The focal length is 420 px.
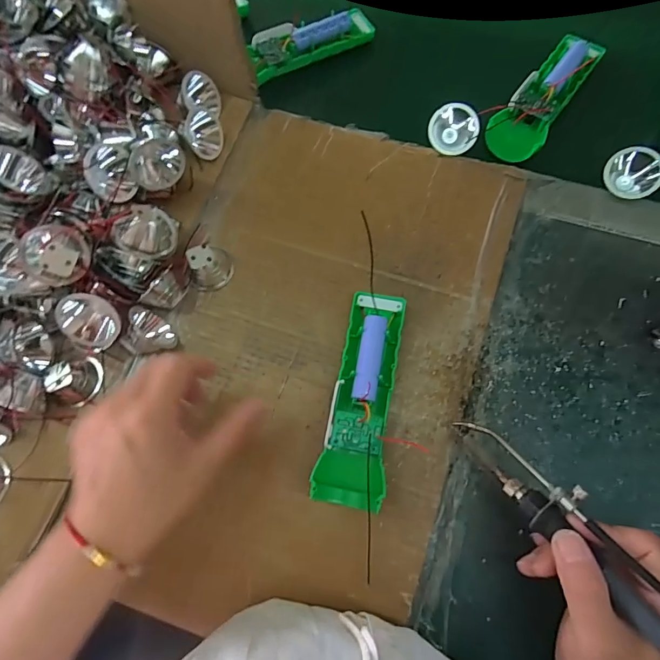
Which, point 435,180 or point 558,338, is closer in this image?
point 558,338

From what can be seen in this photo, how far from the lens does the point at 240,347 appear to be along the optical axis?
13.85 inches

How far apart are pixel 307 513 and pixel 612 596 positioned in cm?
19.3

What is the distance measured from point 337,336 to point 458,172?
181mm

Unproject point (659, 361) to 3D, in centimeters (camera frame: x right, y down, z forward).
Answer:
(25.2, 2.4, 32.3)

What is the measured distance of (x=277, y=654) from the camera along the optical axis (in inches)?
8.68

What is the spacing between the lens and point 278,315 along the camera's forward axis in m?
0.36

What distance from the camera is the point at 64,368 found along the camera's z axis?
0.32m

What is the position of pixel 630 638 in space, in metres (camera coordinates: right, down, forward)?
(0.156, 0.160, 0.220)

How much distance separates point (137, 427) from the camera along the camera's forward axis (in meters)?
0.23

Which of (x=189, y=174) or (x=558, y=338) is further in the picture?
(x=189, y=174)

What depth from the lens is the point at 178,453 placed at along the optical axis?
9.65 inches

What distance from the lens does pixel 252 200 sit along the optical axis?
0.39 m

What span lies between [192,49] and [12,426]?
1.147 ft

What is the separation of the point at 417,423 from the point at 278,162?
0.26m

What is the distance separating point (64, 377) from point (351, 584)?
0.846ft

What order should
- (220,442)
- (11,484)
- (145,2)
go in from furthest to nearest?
1. (145,2)
2. (11,484)
3. (220,442)

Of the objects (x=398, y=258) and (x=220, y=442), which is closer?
(x=220, y=442)

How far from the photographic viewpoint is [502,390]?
0.33 meters

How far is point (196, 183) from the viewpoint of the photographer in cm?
38.6

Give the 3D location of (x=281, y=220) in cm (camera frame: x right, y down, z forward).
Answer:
(-4.4, -10.0, 38.3)

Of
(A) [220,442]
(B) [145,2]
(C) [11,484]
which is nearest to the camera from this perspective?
(A) [220,442]

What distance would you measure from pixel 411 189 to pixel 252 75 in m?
0.18
